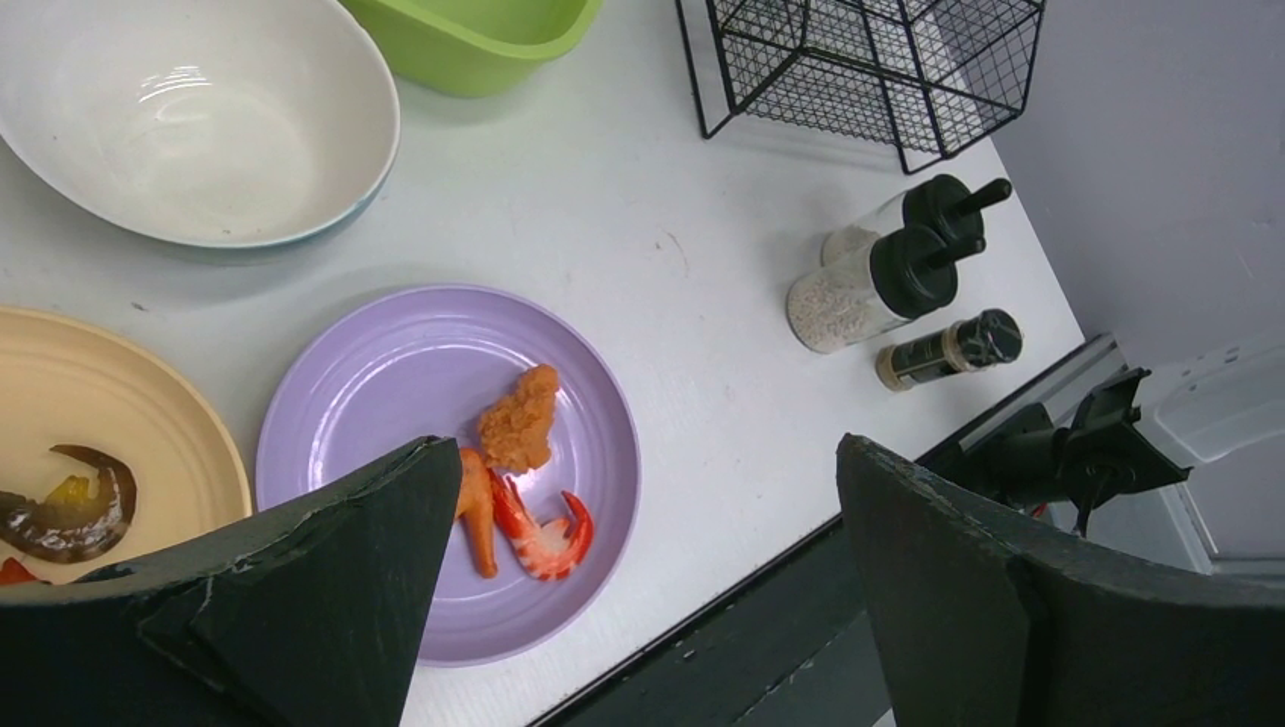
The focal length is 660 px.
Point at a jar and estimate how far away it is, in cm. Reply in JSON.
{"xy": [890, 280], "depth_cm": 43.3}
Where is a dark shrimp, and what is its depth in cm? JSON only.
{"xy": [64, 533], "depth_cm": 26.8}
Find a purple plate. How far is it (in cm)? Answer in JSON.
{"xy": [399, 377], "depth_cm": 35.1}
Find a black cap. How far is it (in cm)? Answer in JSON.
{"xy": [943, 205], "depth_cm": 45.5}
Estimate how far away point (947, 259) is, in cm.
43.6
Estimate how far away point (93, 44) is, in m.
0.290
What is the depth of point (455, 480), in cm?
14.9
